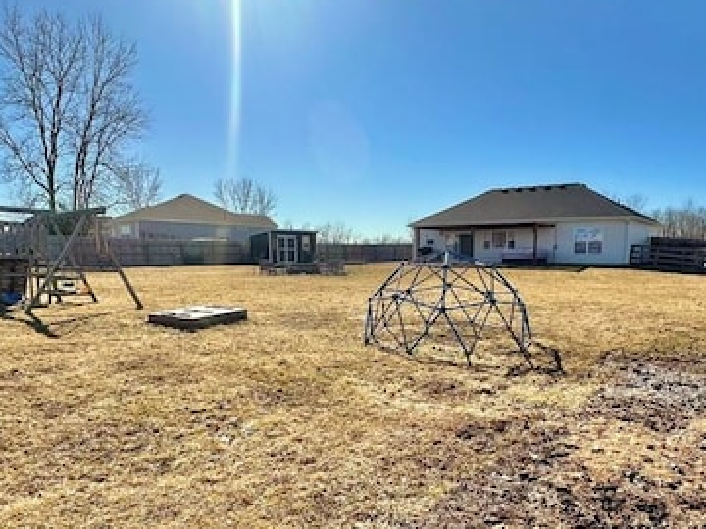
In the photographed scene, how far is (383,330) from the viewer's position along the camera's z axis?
8.71 m

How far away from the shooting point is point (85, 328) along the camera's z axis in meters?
9.11

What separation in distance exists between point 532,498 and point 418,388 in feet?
8.00

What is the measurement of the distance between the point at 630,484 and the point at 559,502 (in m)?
0.57

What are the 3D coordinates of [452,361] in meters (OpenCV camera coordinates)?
(1.27, 1.25, 6.52)

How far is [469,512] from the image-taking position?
2805 millimetres

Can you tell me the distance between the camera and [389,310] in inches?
443

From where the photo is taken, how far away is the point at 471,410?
183 inches

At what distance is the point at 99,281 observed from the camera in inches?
820

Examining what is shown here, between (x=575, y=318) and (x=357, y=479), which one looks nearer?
(x=357, y=479)

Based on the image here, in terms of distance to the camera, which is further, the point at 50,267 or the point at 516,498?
the point at 50,267

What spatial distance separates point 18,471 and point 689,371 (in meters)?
6.64

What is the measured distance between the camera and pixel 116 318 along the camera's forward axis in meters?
10.2

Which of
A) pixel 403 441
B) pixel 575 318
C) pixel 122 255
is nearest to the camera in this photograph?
pixel 403 441

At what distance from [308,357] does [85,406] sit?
263 centimetres

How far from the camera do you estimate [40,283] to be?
40.1ft

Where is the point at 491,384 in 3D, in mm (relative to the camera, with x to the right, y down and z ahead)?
(1499, 1309, 5477)

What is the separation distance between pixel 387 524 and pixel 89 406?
3.27 meters

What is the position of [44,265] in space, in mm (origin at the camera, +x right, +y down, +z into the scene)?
(-6510, 123, 12243)

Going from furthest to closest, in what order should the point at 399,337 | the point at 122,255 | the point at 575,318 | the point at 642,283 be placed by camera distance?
the point at 122,255 → the point at 642,283 → the point at 575,318 → the point at 399,337

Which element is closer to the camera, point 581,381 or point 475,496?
point 475,496

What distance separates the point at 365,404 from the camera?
15.9 ft

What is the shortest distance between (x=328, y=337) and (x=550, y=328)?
12.9 ft
